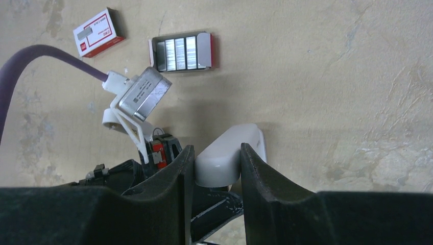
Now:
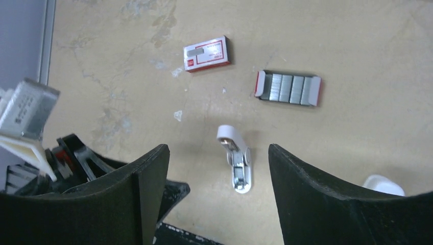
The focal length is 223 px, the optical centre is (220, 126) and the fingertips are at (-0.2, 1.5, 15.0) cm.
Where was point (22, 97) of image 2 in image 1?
out of view
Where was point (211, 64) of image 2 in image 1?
[103, 43]
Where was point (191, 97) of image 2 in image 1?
[98, 84]
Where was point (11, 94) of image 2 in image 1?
out of view
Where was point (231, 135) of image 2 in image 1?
[113, 119]
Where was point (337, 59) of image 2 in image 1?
[226, 6]
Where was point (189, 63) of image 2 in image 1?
[82, 47]
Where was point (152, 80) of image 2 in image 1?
[59, 75]
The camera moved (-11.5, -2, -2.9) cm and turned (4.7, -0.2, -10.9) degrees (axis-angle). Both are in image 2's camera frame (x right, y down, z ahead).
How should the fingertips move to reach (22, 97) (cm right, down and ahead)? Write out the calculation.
Same point in image 1: out of view, so can't triangulate
Depth ≈ 15.4 cm
Right of the camera ≈ -13.9 cm
Down from the camera ≈ -2.0 cm
From the fingertips = (right, down, depth) − fingertips = (-13.9, -2.0, 15.4) − (-0.2, 1.5, 15.0) = (-13.7, -3.5, 0.4) cm
Between the fingers? no
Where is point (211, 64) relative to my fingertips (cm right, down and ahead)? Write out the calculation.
Same point in image 1: (103, 43)
Lens distortion: small
Corrected for the turn = (103, 43) rotated by (-4.7, 0.2, 10.9) degrees = (123, 44)
Shift in x = 123 − 211 = -88 px
Pixels from centre = 123 − 220 = -97 px
Depth = (focal length × move right − pixels from centre × move ahead) / shift = (223 × (-11.5) − (-97) × (-2.9)) / (-88) = (-2564.5 − 281.3) / (-88) = -2845.8 / (-88) = 32.3 cm
Right of the camera = (x − centre x) × depth / focal length = (211 − 220) × 32.3 / 223 = -1.3 cm
Down from the camera = (y − centre y) × depth / focal length = (64 − 126) × 32.3 / 223 = -9.0 cm
From the fingertips = (right, down, depth) − fingertips = (-1.3, -9.0, 32.3) − (-0.2, 1.5, 15.0) = (-1.1, -10.5, 17.3) cm
Between the fingers? no
